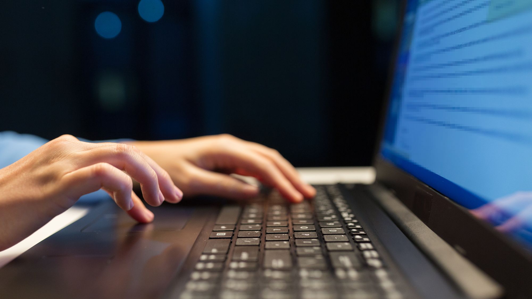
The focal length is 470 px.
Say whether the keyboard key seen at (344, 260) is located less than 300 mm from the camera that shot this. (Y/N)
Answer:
Y
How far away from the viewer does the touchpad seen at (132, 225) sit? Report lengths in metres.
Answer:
0.302 m
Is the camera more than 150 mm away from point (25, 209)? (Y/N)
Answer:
Y
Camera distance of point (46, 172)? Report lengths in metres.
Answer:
0.257 m
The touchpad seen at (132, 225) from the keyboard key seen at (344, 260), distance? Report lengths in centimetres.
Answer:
14.7 cm
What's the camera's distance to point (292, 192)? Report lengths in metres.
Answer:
0.353 m
